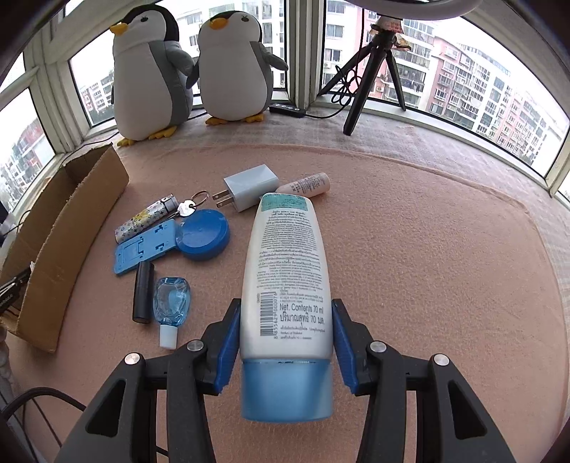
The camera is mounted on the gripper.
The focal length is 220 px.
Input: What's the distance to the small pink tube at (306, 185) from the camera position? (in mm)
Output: It's about 203 mm away.
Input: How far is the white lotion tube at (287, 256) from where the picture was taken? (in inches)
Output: It's roughly 4.4 in from the lens.
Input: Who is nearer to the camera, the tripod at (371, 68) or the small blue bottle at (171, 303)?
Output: The small blue bottle is closer to the camera.
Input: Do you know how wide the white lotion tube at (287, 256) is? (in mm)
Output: Looks like 44 mm.
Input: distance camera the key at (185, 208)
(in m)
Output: The camera is 0.212 m from the key at (185, 208).
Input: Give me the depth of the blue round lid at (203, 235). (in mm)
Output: It's about 179 mm away.
